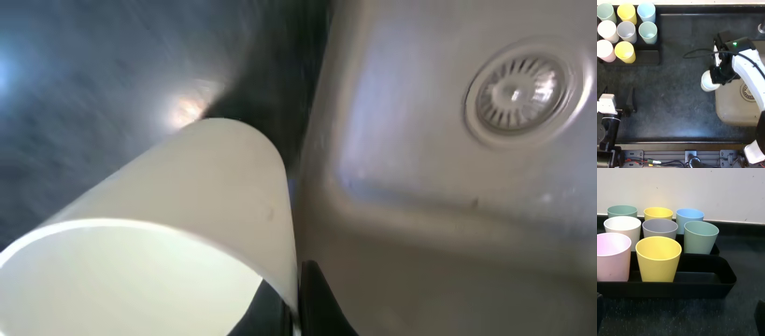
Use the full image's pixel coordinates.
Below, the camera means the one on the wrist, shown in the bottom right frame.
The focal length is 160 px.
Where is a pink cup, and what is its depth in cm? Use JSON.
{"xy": [608, 256], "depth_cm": 22.8}
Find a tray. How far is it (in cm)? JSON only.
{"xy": [704, 278], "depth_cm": 33.2}
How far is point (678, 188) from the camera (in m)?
0.430
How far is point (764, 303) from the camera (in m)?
0.089
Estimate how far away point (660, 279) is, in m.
0.262
